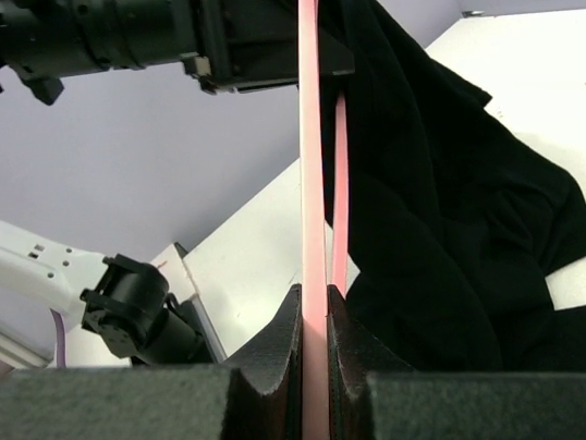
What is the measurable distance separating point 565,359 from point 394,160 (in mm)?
182

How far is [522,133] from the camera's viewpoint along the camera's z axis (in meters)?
0.494

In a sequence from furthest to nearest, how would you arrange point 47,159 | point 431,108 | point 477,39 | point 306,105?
point 477,39 → point 47,159 → point 431,108 → point 306,105

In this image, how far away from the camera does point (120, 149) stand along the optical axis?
0.705 m

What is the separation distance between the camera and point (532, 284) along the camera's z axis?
310 millimetres

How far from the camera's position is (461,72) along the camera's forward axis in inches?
26.73

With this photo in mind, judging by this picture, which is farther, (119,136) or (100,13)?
(119,136)

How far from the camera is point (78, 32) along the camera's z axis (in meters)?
0.252

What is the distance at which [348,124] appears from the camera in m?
0.271

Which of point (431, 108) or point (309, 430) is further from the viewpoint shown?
point (431, 108)

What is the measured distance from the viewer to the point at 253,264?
0.619 m

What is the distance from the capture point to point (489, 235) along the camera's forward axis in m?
0.336

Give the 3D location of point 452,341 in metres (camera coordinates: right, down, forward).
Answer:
(0.107, 0.082, 0.279)

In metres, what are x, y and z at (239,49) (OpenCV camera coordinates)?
(-0.031, -0.098, 0.252)

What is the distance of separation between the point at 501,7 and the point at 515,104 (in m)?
0.354

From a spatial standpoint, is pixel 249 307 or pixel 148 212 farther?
pixel 148 212

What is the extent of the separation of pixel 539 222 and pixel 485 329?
0.127 metres

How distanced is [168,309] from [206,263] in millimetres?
187

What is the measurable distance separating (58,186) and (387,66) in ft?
1.947

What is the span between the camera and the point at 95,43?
0.256 meters

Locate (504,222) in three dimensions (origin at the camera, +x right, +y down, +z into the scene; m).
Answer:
(0.177, 0.002, 0.347)

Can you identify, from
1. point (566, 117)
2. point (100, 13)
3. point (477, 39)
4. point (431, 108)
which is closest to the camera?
point (100, 13)

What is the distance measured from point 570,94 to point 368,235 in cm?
39.5
